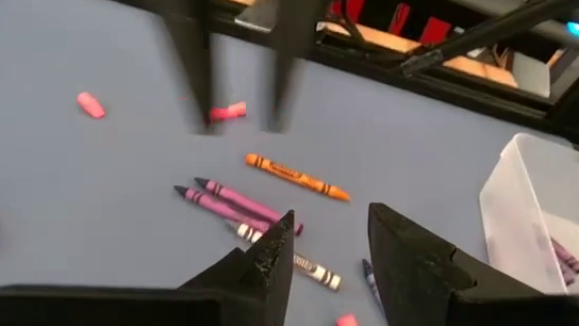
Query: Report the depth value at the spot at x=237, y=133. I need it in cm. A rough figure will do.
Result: 32
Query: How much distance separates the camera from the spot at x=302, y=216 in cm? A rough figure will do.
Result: 27
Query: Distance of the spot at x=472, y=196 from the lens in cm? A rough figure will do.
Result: 32
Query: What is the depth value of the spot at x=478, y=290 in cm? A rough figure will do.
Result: 6
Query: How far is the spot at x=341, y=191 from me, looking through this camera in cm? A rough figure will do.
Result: 29
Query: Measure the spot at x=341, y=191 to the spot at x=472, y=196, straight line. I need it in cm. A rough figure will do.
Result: 14
